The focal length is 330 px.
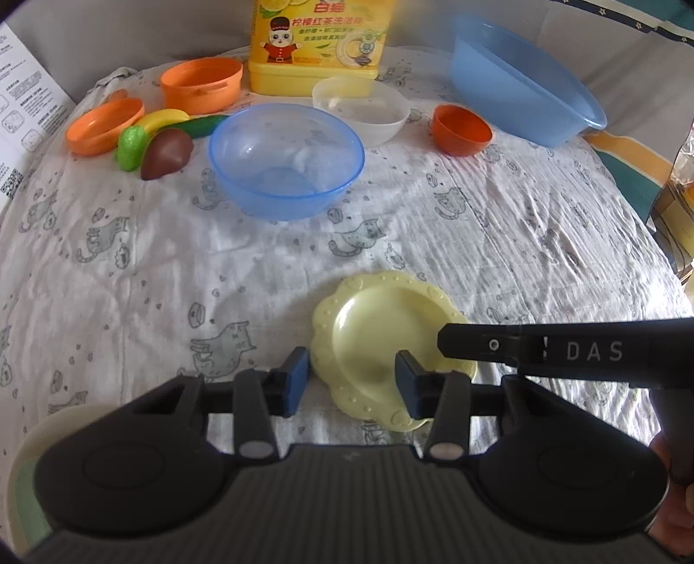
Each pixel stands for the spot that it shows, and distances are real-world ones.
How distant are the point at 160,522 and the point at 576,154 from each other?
595 mm

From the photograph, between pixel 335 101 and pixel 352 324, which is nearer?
pixel 352 324

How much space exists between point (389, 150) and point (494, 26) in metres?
0.378

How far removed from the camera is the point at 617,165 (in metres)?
0.443

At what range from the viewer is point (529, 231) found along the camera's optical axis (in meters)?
0.265

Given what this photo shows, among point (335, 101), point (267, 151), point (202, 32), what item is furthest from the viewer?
point (202, 32)

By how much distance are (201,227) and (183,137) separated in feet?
0.315

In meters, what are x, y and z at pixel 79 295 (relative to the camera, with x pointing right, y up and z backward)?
(-0.178, -0.010, -0.161)

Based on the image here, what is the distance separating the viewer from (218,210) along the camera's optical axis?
0.700ft

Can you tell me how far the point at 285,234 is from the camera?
21.2cm

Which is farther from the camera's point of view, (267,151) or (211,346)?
(267,151)

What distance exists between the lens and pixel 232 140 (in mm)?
203

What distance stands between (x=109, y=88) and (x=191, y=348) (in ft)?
1.272

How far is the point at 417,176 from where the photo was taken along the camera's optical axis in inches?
10.63

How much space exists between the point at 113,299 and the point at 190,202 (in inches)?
3.58

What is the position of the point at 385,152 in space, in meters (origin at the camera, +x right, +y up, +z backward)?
(0.035, 0.119, -0.280)

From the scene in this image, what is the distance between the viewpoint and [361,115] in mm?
307

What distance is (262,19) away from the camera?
23.6 cm

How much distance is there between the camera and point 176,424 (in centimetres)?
6.4

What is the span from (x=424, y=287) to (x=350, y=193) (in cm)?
10.0

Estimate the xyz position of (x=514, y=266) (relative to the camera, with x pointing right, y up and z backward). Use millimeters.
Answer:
(135, 12, -238)

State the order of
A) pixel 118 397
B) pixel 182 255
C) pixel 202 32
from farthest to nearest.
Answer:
pixel 202 32 → pixel 182 255 → pixel 118 397

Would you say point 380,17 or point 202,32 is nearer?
point 380,17
